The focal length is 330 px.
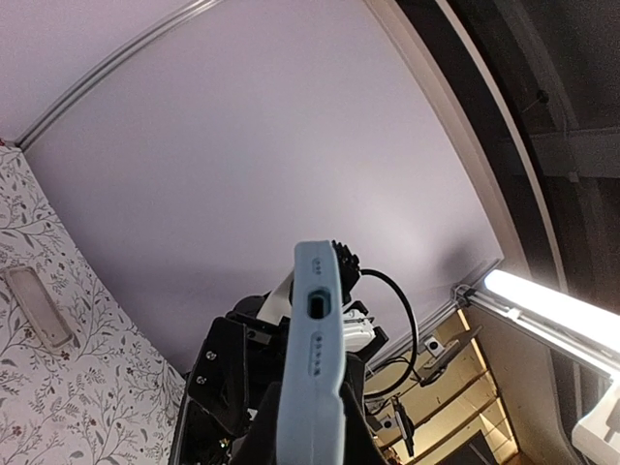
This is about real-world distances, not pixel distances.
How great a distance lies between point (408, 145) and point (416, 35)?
79.43 inches

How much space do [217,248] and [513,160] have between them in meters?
2.473

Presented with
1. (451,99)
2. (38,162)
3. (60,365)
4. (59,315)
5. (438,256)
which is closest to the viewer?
(60,365)

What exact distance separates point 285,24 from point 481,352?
18.177ft

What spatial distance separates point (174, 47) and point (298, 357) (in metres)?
0.805

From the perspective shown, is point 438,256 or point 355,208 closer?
point 355,208

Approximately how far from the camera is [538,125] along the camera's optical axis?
1968 mm

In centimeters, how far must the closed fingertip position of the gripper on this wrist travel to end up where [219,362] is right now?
13.3

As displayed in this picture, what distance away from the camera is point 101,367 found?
18.60 inches

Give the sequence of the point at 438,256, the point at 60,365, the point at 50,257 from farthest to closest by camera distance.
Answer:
the point at 438,256
the point at 50,257
the point at 60,365

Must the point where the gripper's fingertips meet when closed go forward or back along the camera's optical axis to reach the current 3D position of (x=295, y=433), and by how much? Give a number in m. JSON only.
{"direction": "back", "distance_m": 0.038}

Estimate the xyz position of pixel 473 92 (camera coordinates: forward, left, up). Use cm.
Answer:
(222.7, -130.6, 106.5)

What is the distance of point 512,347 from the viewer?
3512mm

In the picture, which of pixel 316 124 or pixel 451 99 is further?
pixel 451 99

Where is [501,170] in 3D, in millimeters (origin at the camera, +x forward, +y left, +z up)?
(2446, -1646, 492)

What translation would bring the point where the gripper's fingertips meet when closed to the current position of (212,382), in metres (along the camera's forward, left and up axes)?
(0.109, 0.065, -0.053)

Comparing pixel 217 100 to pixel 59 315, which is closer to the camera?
pixel 59 315

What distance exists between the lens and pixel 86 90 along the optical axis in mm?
621

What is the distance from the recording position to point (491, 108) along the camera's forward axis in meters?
2.157

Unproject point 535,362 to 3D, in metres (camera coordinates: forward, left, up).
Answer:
(3.173, -2.811, -1.659)

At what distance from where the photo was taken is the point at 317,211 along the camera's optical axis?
78.0 centimetres

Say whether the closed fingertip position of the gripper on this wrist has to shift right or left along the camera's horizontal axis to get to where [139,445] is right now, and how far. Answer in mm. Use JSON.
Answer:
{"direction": "left", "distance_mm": 279}

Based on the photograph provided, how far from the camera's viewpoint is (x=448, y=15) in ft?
5.313

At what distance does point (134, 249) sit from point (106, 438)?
0.440 metres

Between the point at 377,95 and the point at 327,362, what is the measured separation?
0.810 m

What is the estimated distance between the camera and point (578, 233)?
2032mm

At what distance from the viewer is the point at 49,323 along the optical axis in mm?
412
